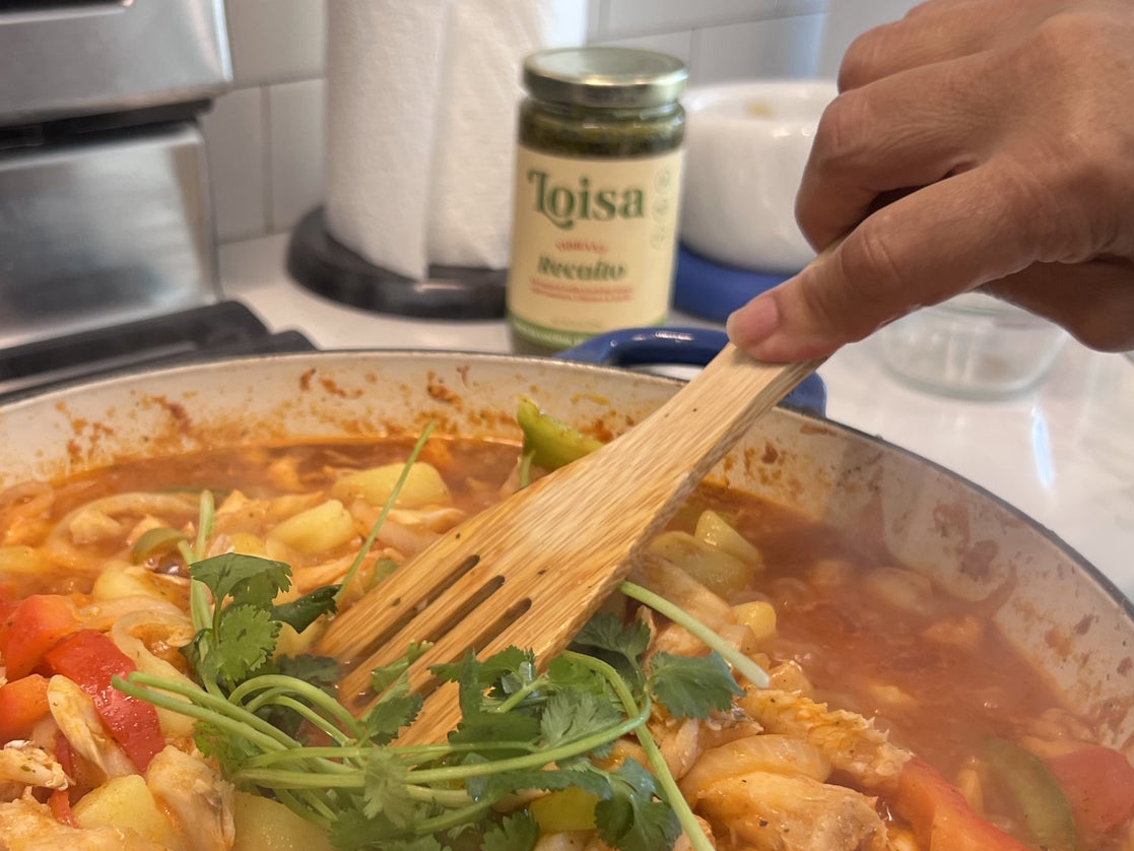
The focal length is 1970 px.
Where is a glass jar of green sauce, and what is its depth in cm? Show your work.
Position in the image: (595, 193)
Endpoints: (574, 343), (615, 50)
Apparent size = √((615 - 574)² + (343 - 50)²) = 296 px
True size ≈ 9.0 cm
Depth = focal length · true size / apparent size = 1970 · 9.0 / 296 = 59.9 cm
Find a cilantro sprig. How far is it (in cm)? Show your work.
Position in the image: (457, 772)
Endpoints: (121, 677), (669, 772)
Apparent size = √((669 - 121)² + (772 - 677)²) = 556 px
True size ≈ 10.9 cm
Depth = focal length · true size / apparent size = 1970 · 10.9 / 556 = 38.6 cm
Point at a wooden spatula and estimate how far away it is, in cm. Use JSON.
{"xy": [641, 470], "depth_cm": 42.8}
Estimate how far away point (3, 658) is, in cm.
45.0
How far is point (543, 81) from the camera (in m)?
0.588
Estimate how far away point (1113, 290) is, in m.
0.406
